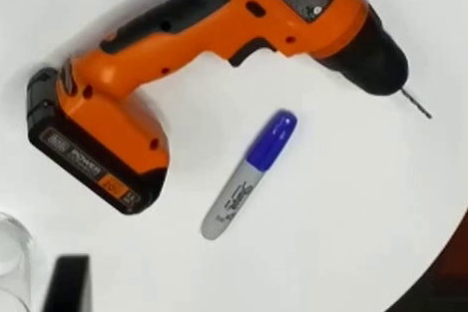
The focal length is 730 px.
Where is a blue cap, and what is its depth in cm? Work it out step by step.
Location: (268, 144)
Opposite edges: (254, 166), (290, 111)
Apparent size = √((290 − 254)² + (166 − 111)²) = 66 px
True size ≈ 5.1 cm
Depth = focal length × true size / apparent size = 730 × 5.1 / 66 = 56.4 cm
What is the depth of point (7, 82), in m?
0.537
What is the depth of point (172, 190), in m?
0.610
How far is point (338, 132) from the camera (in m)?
0.589
